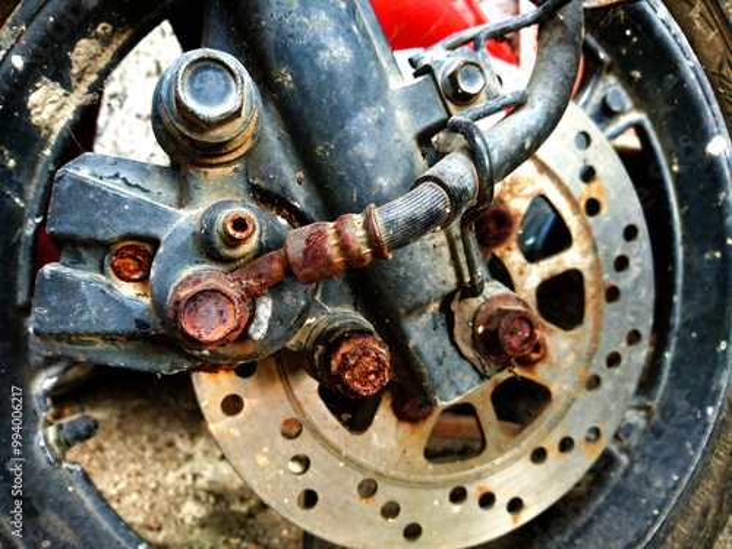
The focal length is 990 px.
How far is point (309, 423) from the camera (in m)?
0.392
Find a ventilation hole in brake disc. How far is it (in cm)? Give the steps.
Pixel: (542, 232)
Edge pixels: (542, 258), (543, 196)
Apparent span = sqrt((543 - 542)^2 + (258 - 196)^2) = 62 px
Physical span ≈ 3.1 cm
Depth = focal length * physical span / apparent span = 990 * 3.1 / 62 = 49.5 cm
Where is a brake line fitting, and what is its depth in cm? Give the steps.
Pixel: (319, 252)
Edge pixels: (173, 325), (475, 179)
Apparent span = sqrt((475 - 173)^2 + (325 - 179)^2) = 335 px
Physical span ≈ 10.5 cm
Depth = focal length * physical span / apparent span = 990 * 10.5 / 335 = 31.0 cm
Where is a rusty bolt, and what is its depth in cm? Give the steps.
Pixel: (208, 311)
Edge pixels: (169, 300), (246, 321)
Apparent span = sqrt((246 - 169)^2 + (321 - 300)^2) = 80 px
Physical span ≈ 2.5 cm
Depth = focal length * physical span / apparent span = 990 * 2.5 / 80 = 30.9 cm
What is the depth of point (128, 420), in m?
0.504
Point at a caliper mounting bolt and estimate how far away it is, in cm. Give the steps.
Pixel: (205, 107)
Edge pixels: (205, 164), (207, 49)
Apparent span = sqrt((207 - 205)^2 + (164 - 49)^2) = 115 px
Physical span ≈ 3.7 cm
Depth = focal length * physical span / apparent span = 990 * 3.7 / 115 = 31.9 cm
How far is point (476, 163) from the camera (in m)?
0.332
